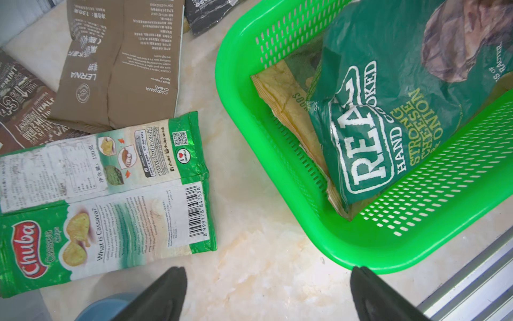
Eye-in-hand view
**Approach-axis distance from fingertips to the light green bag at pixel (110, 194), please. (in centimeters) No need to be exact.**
14 centimeters

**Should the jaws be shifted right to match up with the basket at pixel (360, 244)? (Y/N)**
Y

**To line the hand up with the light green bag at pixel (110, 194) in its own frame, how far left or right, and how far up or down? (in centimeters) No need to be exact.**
20 centimeters left, then 5 centimeters down

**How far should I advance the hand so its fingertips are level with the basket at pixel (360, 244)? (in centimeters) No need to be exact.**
5 centimeters

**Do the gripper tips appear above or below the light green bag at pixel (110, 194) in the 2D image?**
below

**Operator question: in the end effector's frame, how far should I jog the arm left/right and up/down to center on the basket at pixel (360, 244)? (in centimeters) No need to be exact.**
9 centimeters right, then 4 centimeters down

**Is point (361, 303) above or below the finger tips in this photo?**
below

